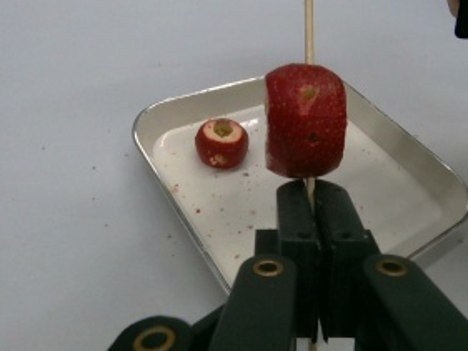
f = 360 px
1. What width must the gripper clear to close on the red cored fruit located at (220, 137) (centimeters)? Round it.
Roughly 3 centimeters.
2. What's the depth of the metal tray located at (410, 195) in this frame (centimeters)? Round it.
Roughly 21 centimeters.
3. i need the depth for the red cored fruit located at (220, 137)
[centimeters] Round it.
About 20 centimeters.
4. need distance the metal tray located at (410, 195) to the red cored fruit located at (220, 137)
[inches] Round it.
The distance is about 5 inches.
